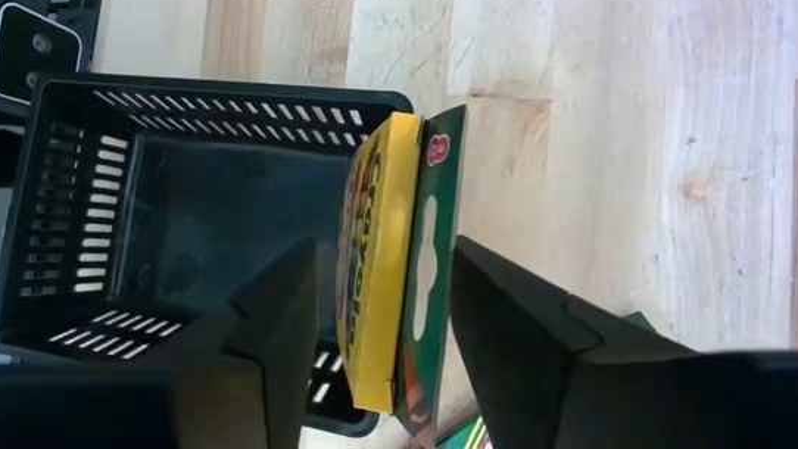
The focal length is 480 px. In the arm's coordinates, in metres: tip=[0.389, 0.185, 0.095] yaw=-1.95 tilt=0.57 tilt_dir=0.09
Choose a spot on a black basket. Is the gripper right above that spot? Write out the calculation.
Black basket: pixel (181, 175)
Spot straight below the gripper: (394, 266)
Offset right in the picture ≈ -0.122 m
Offset up in the picture ≈ 0.041 m
Picture right, in the arm's axes = (cos(yaw), sin(yaw)) = (cos(-1.95), sin(-1.95)) = (-0.370, -0.929)
Picture up, in the arm's axes = (-sin(yaw), cos(yaw)) = (0.929, -0.370)
Move = offset right * picture right + offset up * picture up = -0.122 * (-0.370, -0.929) + 0.041 * (0.929, -0.370) = (0.083, 0.098) m
Target = tip + move = (0.389, 0.185) + (0.083, 0.098) = (0.472, 0.283) m
Length of the move = sqrt(0.083^2 + 0.098^2) = 0.128 m
Lined up (within 0.02 m)? 0.128 >= 0.02, so no
